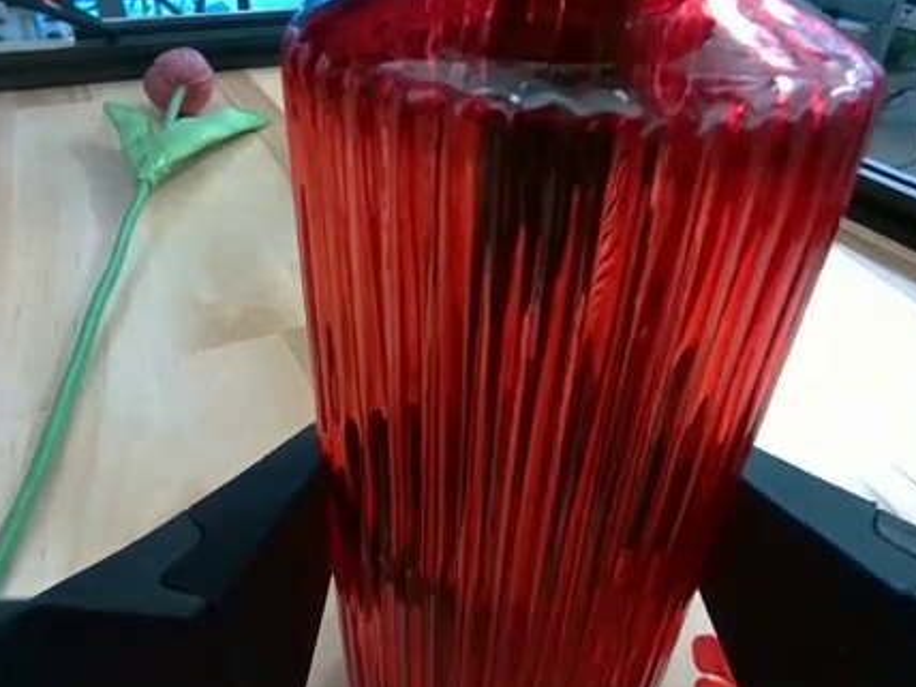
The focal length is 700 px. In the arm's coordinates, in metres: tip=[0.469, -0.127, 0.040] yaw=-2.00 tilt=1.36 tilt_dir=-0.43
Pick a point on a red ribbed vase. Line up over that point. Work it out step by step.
Red ribbed vase: at (574, 283)
Where the gripper would land: (503, 644)
Offset right in the image ≈ -0.002 m
Offset up in the image ≈ -0.032 m (measured in the arm's xy plane; from this camera angle, the point appears above the landing spot)
Image right, in the arm's axes = (cos(yaw), sin(yaw)) = (cos(-2.00), sin(-2.00)) = (-0.416, -0.909)
Image up, in the arm's axes = (-sin(yaw), cos(yaw)) = (0.909, -0.416)
Move = offset right * image right + offset up * image up = -0.002 * (-0.416, -0.909) + (-0.032) * (0.909, -0.416) = (-0.028, 0.015) m
New position = tip + move = (0.469, -0.127) + (-0.028, 0.015) = (0.441, -0.112) m
Distance to move = sqrt((-0.028)^2 + 0.015^2) = 0.032 m
Lined up already (within 0.02 m)? 0.032 >= 0.02, so no
